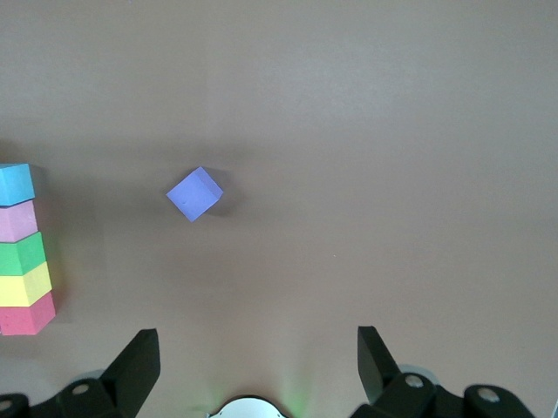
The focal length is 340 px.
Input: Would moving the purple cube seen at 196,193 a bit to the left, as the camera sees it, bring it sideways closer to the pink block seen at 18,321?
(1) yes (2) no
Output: 1
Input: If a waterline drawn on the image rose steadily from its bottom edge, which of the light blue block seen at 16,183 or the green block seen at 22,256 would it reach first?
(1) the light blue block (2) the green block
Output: 2
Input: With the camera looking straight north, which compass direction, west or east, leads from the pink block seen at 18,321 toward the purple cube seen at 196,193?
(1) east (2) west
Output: 1
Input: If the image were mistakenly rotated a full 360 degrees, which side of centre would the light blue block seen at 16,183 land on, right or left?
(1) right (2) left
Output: 2
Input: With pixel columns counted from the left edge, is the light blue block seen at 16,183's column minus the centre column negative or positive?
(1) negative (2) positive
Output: 1
